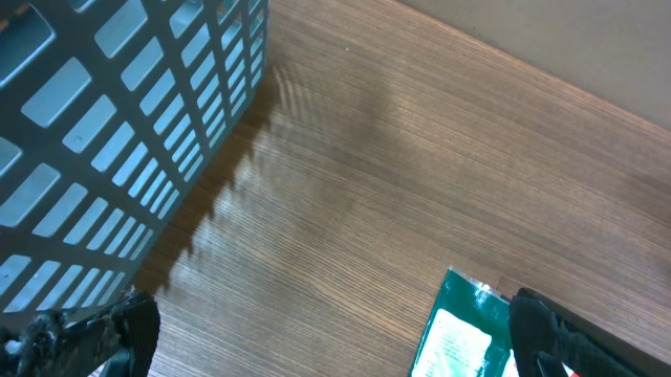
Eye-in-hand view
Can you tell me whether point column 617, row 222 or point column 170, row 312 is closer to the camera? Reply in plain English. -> Point column 170, row 312 is closer to the camera.
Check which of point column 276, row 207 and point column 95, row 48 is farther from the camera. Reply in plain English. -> The more distant is point column 276, row 207.
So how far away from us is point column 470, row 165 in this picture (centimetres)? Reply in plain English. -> Maybe 38.0 centimeters.
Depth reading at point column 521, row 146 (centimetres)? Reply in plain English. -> About 39.7 centimeters.
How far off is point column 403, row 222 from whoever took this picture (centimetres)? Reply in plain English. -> The depth is 34.7 centimeters.
